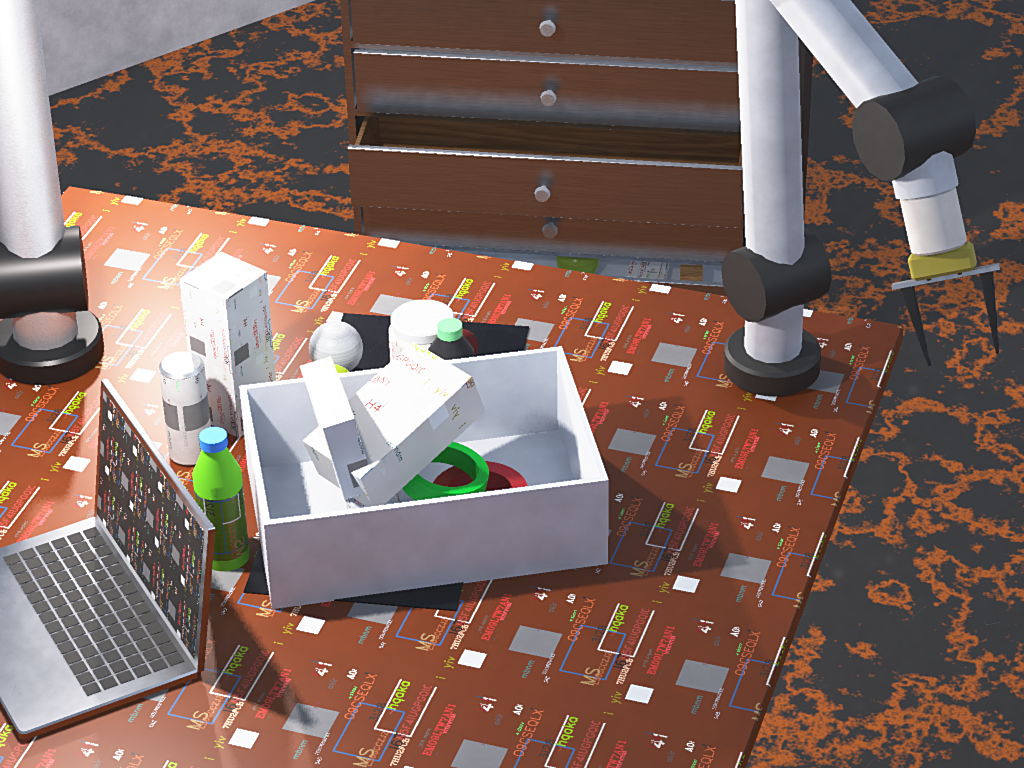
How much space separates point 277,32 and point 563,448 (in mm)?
2920

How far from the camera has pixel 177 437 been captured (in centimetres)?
312.4

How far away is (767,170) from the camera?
3.097 meters

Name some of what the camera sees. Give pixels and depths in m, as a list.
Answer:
- can (184, 405): 3.094 m

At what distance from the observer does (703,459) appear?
3.143 meters

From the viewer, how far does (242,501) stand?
295.9 cm

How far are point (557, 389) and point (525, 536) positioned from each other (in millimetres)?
267

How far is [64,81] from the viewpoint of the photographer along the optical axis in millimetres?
5689

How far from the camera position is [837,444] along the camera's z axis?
3.162 metres

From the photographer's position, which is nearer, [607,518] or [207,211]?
[607,518]

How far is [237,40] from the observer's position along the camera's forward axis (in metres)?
5.865

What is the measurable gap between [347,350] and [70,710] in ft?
2.138

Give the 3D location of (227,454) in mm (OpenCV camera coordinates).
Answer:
(-313, 78, 2924)

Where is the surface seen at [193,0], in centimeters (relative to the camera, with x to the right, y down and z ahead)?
(-69.5, -83.6, 580.0)

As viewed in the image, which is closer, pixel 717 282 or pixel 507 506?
pixel 507 506

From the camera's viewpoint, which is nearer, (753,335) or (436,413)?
(436,413)

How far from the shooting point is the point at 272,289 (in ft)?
11.323

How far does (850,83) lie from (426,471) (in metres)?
0.680
